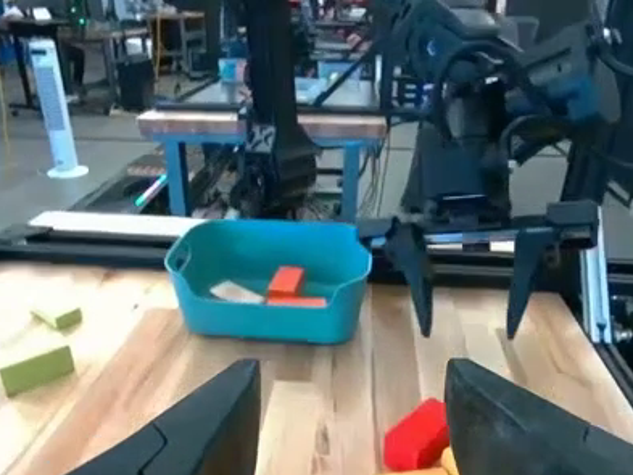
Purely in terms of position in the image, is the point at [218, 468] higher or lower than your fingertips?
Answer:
The point at [218, 468] is lower in the image.
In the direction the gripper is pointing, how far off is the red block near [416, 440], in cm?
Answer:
About 22.1 cm along the axis.
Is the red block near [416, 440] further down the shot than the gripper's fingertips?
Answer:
Yes.
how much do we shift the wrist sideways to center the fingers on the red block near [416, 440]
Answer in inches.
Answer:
2.6 in to the right to line up with the red block near [416, 440].
